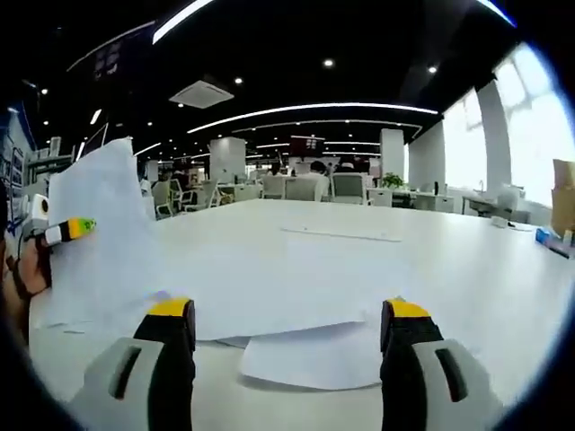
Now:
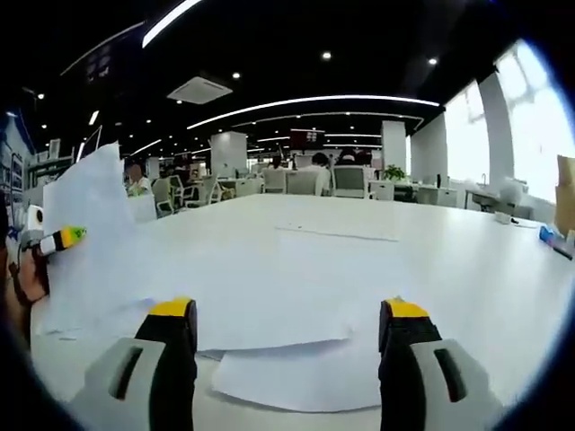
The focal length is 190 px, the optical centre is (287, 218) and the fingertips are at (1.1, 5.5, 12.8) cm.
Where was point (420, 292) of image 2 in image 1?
[421, 291]
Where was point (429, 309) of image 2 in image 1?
[429, 308]
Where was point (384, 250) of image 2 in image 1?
[385, 251]
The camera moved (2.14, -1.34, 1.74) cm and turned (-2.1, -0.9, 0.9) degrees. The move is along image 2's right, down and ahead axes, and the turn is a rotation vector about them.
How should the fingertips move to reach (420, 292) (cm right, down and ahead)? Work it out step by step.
Same point in image 1: (421, 291)
Lens distortion: too large to triangulate
Estimated depth ≈ 19.1 cm
Right of the camera ≈ 17.6 cm
Down from the camera ≈ 9.8 cm
From the fingertips = (right, down, depth) − fingertips = (17.6, 9.8, 19.1) − (1.1, 5.5, 12.8) = (16.5, 4.3, 6.3) cm
Between the fingers? no
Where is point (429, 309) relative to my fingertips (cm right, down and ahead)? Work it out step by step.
Same point in image 1: (429, 308)
Lens distortion: too large to triangulate
Estimated depth ≈ 15.6 cm
Right of the camera ≈ 16.7 cm
Down from the camera ≈ 10.7 cm
From the fingertips = (right, down, depth) − fingertips = (16.7, 10.7, 15.6) − (1.1, 5.5, 12.8) = (15.6, 5.2, 2.8) cm
Between the fingers? no
